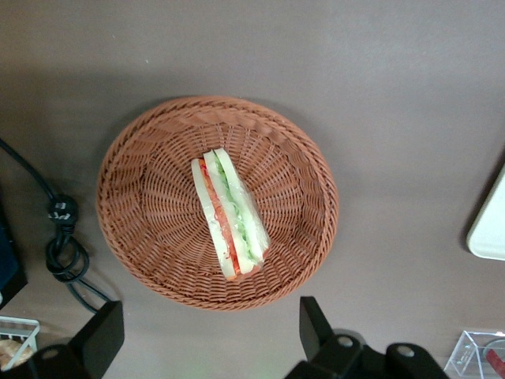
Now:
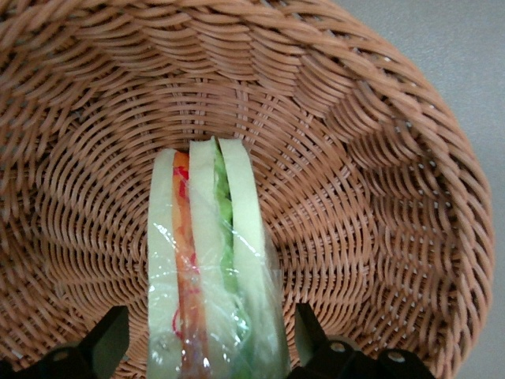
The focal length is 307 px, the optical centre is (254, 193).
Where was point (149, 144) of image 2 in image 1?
[186, 158]
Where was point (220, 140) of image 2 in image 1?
[215, 150]
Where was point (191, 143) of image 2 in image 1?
[204, 154]
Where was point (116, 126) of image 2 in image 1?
[170, 155]
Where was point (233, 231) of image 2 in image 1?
[227, 182]
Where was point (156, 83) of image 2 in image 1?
[183, 133]
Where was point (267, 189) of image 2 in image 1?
[240, 165]
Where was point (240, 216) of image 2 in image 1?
[228, 177]
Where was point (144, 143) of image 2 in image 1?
[183, 159]
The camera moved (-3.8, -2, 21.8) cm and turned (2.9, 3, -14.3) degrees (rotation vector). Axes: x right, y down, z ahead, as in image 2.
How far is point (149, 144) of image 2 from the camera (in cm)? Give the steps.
Same point in image 1: (186, 158)
Lens distortion: small
With the camera's turn undone = (186, 158) rotated by (-2.9, -3, 14.3) degrees = (178, 155)
Shift in x = 178 - 149 = 29 px
Pixels from centre = 178 - 254 = -76 px
Depth = (focal length * move right - pixels from centre * move ahead) / shift = (307 * (-3.8) - (-76) * 21.8) / 29 = (-1166.6 - (-1656.8)) / 29 = 490.2 / 29 = 16.9 cm
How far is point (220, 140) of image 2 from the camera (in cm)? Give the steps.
Same point in image 1: (215, 150)
Lens distortion: small
With the camera's turn undone = (215, 150) rotated by (-2.9, -3, 14.3) degrees = (209, 155)
Shift in y = 155 - 140 = 15 px
Pixels from centre = 155 - 193 = -38 px
Depth = (focal length * move down - pixels from centre * move ahead) / shift = (307 * (-2) - (-38) * 21.8) / 15 = (-614 - (-828.4)) / 15 = 214.4 / 15 = 14.3 cm
